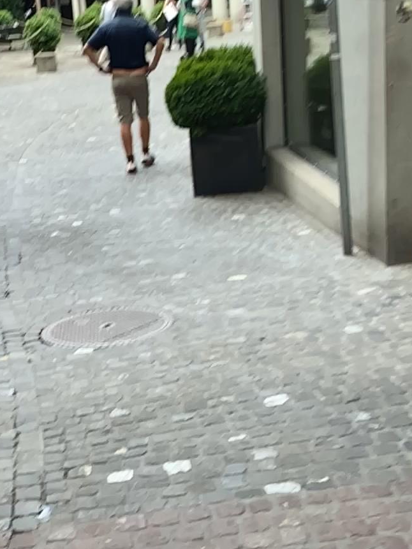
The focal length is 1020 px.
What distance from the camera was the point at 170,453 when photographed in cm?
390

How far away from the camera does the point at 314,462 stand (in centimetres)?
369

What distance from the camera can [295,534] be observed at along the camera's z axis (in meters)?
3.20

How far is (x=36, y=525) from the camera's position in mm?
3432

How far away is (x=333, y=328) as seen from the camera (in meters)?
4.92

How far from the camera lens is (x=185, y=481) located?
3.66 m

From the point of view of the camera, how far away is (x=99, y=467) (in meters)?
3.83
